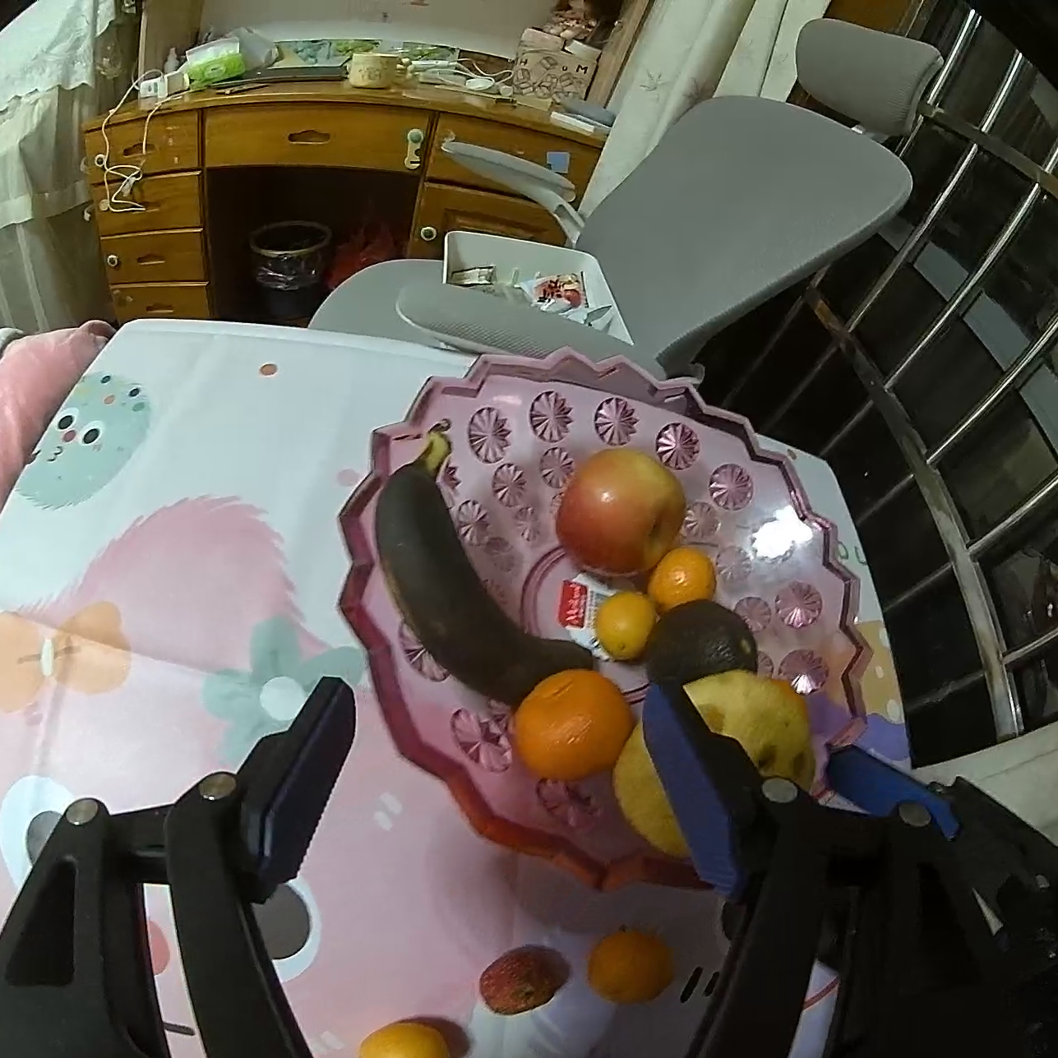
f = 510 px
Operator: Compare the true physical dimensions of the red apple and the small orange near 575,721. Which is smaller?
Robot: The small orange
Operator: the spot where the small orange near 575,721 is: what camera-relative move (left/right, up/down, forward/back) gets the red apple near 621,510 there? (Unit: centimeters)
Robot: Left: 3.2 cm, then down: 8.1 cm, then back: 6.4 cm
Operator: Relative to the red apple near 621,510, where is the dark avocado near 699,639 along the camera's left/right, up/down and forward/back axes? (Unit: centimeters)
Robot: Right: 2.4 cm, then down: 5.7 cm, then back: 4.1 cm
